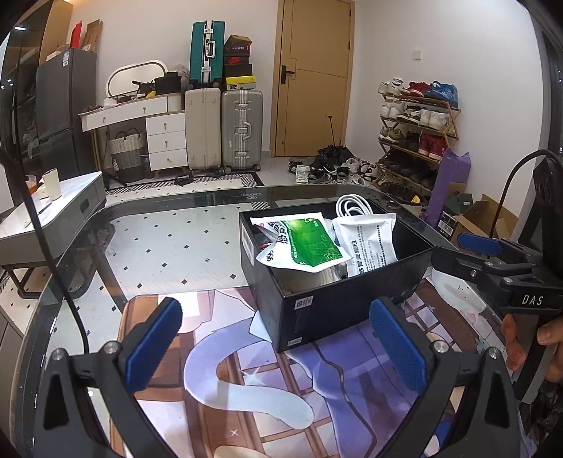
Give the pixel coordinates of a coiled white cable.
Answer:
(353, 206)

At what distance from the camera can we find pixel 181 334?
17.2 centimetres

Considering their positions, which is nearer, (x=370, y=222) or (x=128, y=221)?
(x=370, y=222)

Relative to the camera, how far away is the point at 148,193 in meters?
1.466

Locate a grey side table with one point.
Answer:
(47, 216)

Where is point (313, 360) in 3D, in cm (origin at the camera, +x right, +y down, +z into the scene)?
(2.7, 11.0, 16.3)

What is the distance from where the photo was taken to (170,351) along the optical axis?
155 mm

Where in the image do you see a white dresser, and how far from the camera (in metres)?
(149,129), 1.478 metres

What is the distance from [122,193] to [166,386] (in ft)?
6.016

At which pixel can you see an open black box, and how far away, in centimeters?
(336,304), 16.0 centimeters

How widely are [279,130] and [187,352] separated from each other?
2.417 metres

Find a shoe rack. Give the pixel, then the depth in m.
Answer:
[416,133], 1.400 m

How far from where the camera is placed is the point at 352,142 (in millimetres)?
2393

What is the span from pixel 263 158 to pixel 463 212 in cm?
194.8

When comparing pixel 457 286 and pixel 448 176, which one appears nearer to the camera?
pixel 457 286

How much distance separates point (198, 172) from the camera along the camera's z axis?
1.798 m

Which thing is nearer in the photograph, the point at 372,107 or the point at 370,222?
the point at 370,222

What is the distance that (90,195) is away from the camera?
757mm

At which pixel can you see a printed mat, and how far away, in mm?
[241,393], 134 mm

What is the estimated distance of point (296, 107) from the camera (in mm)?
2169

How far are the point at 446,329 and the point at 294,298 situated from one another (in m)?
0.198

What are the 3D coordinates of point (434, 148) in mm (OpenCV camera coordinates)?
(1037, -551, 1188)

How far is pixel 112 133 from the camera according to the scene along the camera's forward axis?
161.2cm
